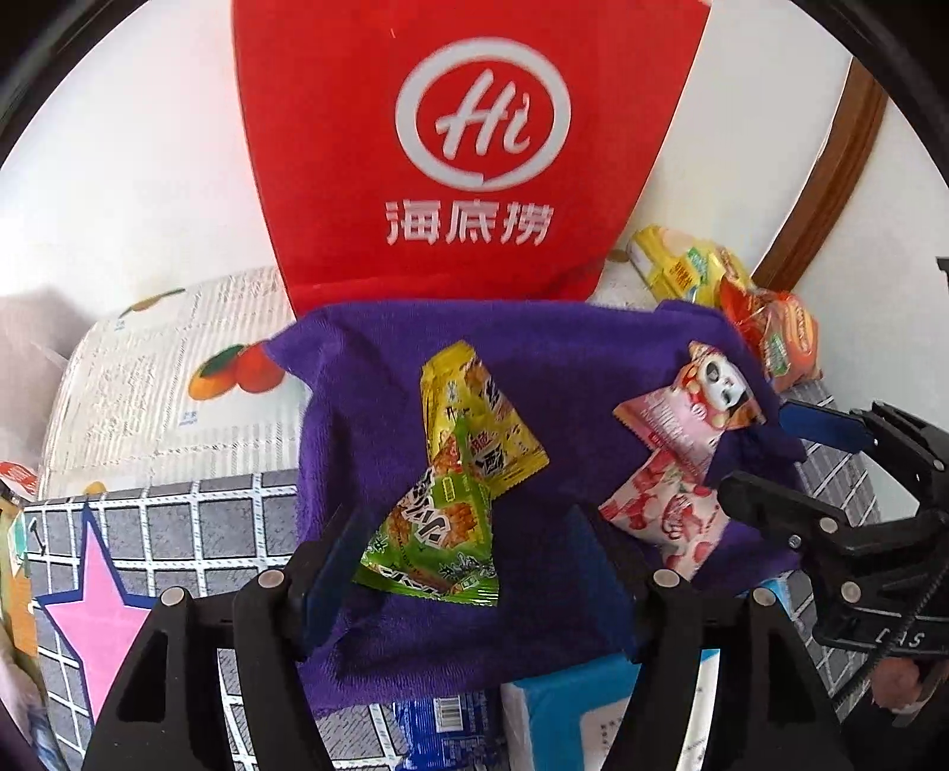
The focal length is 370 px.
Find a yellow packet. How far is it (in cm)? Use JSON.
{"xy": [456, 384], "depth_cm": 16.7}
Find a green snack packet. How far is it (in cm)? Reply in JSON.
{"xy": [430, 550], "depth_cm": 14.4}
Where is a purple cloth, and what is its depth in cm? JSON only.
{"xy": [564, 362], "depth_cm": 24.7}
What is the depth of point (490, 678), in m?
0.121
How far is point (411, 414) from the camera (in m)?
0.208
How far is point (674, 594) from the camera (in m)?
0.066
